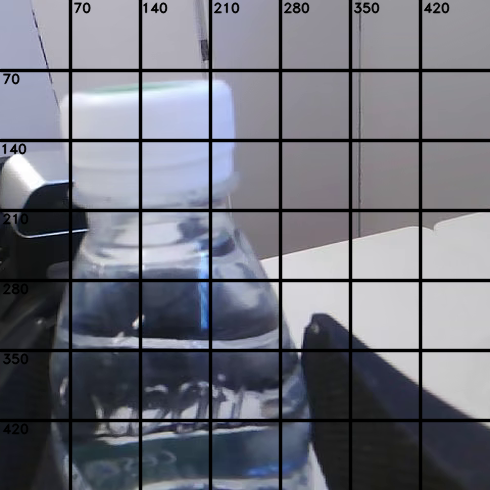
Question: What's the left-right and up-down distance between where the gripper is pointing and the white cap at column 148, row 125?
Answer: Jog 0.2 inches left and 2.0 inches up.

